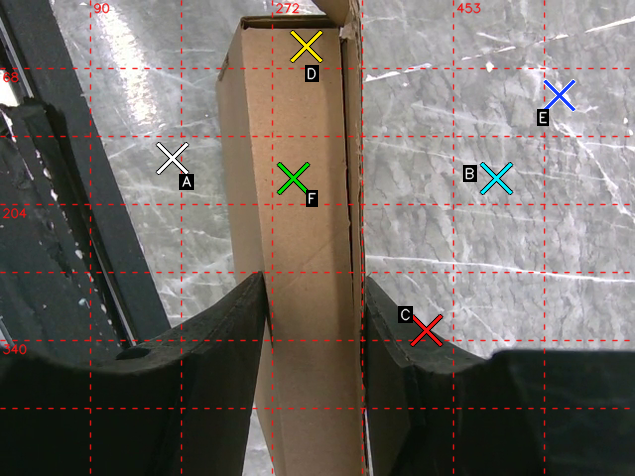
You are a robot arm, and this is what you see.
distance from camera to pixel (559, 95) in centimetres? About 27.7cm
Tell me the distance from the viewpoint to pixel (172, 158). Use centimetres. About 24.1cm
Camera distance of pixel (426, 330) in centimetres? About 9.0cm
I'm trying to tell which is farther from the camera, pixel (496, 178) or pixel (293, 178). Pixel (496, 178)
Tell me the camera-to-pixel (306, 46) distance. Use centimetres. About 11.3cm
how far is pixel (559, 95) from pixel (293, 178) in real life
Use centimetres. About 24.9cm
